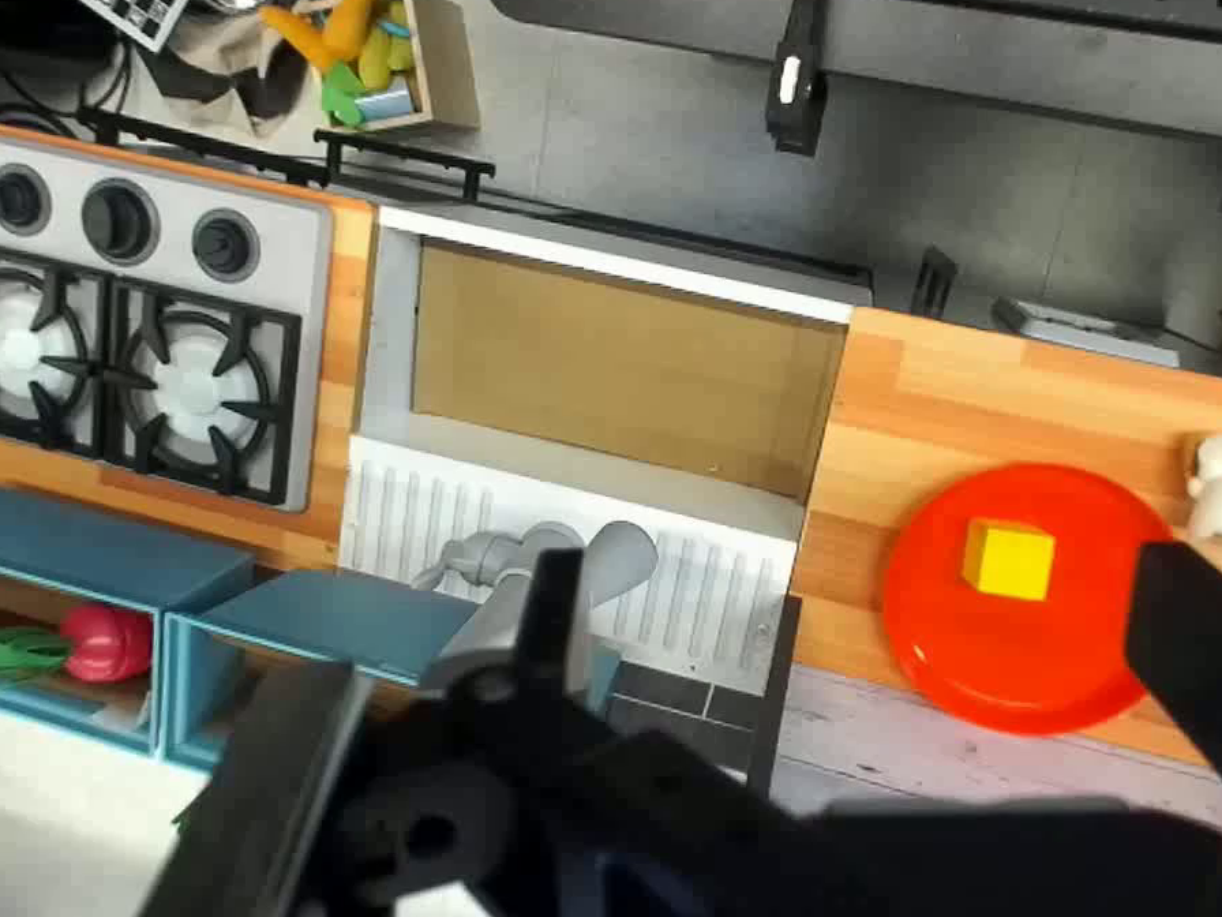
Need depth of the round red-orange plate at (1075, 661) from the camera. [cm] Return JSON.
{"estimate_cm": 65.8}

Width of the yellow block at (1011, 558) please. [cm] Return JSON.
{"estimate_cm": 5.3}

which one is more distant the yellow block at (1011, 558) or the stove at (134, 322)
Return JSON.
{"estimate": "stove"}

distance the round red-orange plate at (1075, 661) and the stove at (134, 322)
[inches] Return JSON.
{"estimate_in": 27.4}

